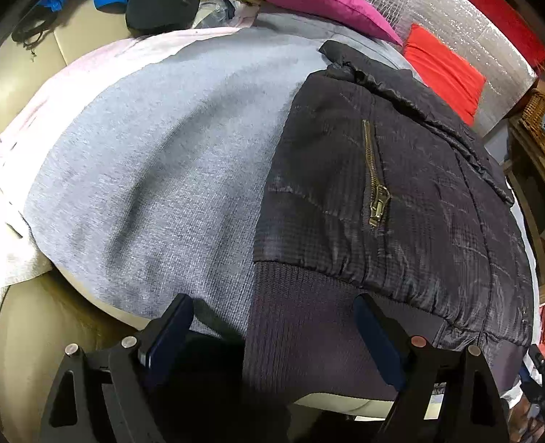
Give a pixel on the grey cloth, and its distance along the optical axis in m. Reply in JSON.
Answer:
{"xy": [153, 168], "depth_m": 0.130}

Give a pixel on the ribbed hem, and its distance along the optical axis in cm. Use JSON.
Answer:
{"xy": [308, 313], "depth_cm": 9.6}

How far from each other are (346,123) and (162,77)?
0.206 meters

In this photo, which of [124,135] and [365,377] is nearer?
[365,377]

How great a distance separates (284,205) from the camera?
0.371 feet

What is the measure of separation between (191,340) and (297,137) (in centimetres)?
14.0

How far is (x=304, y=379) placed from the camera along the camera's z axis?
0.085 m

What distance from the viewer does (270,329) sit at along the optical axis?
0.296 ft

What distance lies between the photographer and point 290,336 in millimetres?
90

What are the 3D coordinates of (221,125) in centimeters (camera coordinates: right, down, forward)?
(-3.9, -7.5, 15.9)

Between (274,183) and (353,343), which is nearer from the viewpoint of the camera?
(353,343)

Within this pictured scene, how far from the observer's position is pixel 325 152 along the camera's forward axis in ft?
0.466

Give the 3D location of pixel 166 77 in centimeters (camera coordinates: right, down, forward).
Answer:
(-11.9, -16.6, 19.4)

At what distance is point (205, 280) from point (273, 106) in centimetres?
15.8

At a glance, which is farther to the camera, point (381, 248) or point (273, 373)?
point (381, 248)

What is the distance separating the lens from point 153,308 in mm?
108

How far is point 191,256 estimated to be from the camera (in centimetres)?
11.5

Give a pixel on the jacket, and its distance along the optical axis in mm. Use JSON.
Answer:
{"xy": [388, 190], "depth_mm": 141}

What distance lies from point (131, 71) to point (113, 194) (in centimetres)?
21.8

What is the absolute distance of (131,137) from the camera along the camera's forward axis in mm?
140
